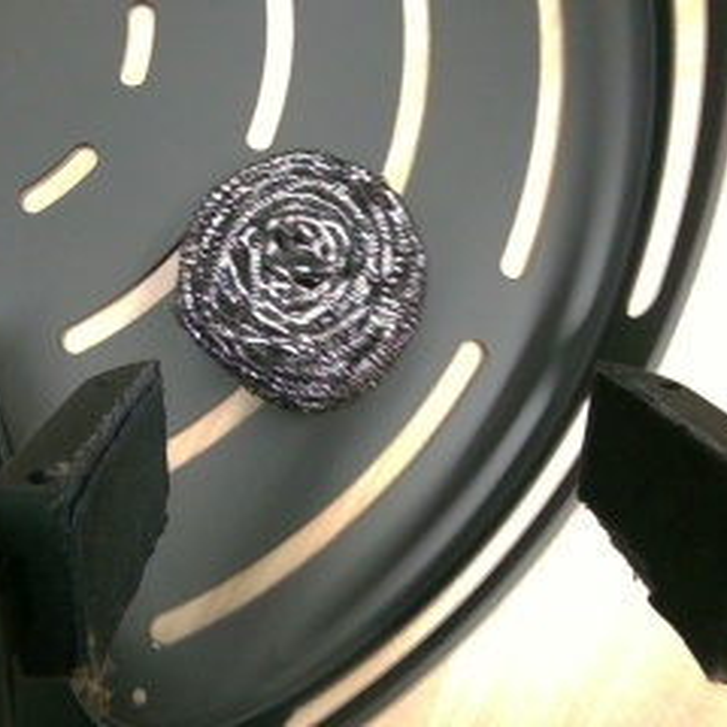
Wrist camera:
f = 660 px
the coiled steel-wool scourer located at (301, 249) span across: 5.4 centimeters
